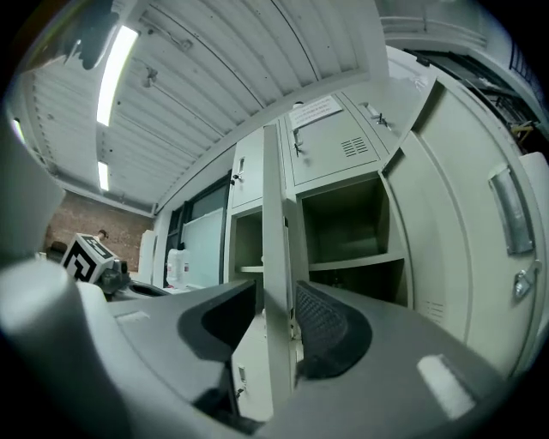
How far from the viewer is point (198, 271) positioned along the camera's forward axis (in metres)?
1.876

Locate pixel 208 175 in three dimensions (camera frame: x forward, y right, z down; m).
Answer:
(2.097, -1.208, -0.757)

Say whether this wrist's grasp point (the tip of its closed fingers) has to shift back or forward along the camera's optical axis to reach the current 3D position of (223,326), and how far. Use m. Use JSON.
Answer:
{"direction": "back", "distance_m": 0.047}

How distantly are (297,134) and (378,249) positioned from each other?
2.079ft

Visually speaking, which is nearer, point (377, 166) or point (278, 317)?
point (278, 317)

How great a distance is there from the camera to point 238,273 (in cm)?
48.0

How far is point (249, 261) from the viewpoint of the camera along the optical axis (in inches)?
21.91

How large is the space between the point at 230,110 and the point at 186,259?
6.322 ft

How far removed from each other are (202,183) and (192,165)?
1.299ft

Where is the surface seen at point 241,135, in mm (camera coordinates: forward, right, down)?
(1495, -460, -1066)

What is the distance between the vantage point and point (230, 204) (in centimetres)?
55.1

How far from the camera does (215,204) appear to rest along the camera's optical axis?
216.7cm

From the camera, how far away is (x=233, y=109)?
130.2 cm

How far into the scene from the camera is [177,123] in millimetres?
1297

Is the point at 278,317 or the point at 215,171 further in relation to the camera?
the point at 215,171

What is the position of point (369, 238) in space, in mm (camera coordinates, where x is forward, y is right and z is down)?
(572, 466, 106)

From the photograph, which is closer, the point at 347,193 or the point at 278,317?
the point at 278,317

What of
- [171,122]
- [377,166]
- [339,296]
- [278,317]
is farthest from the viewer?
[171,122]

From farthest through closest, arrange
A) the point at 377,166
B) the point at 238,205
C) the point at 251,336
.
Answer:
the point at 238,205
the point at 251,336
the point at 377,166

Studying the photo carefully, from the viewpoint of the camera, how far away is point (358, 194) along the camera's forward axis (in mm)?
438

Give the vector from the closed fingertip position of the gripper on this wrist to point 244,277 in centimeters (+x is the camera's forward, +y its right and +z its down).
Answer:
(40.2, -12.7, 19.7)

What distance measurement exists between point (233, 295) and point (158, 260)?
13.284 ft

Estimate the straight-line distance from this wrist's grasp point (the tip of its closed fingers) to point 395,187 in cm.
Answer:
35.0

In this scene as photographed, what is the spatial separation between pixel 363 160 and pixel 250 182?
406 mm

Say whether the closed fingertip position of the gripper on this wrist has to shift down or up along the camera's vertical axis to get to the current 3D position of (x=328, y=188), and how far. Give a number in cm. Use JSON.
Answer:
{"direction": "up", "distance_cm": 13.8}

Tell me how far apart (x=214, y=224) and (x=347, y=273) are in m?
1.893

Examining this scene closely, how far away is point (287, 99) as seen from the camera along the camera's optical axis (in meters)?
1.172
